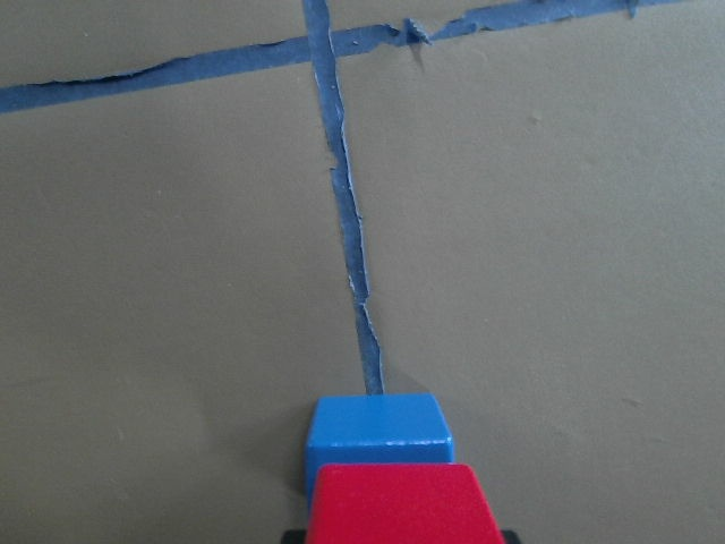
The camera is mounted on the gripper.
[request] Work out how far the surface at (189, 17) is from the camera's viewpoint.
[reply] Approximately 20.7 cm
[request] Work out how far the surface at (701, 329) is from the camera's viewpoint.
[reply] Approximately 22.3 cm
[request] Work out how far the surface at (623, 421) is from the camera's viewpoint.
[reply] Approximately 22.6 cm
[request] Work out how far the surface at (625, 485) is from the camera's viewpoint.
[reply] Approximately 22.9 cm
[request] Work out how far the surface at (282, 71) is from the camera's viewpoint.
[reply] Approximately 21.0 cm
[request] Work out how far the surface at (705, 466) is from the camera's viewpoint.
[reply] Approximately 22.9 cm
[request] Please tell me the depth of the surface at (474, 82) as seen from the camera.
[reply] Approximately 21.2 cm
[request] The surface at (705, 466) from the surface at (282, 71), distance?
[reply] Approximately 24.6 cm
